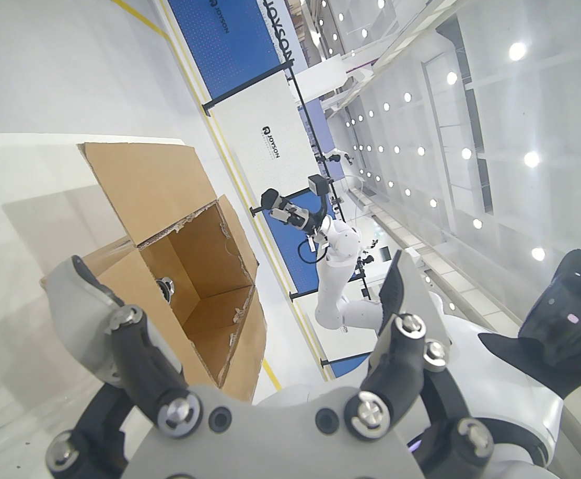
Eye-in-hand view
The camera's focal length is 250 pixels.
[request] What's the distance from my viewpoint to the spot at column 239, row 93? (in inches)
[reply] Looks like 114.8 inches.
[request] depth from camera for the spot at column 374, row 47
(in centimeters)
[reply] The camera is 542.9 centimeters from the spot at column 374, row 47.
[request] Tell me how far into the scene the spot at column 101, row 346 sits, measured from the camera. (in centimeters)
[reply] 7.6 centimeters.
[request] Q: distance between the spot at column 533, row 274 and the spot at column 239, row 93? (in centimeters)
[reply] It's about 590.0 centimeters.
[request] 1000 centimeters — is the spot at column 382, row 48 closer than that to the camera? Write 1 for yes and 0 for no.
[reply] 1
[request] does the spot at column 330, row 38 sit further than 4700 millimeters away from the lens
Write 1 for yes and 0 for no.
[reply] 1
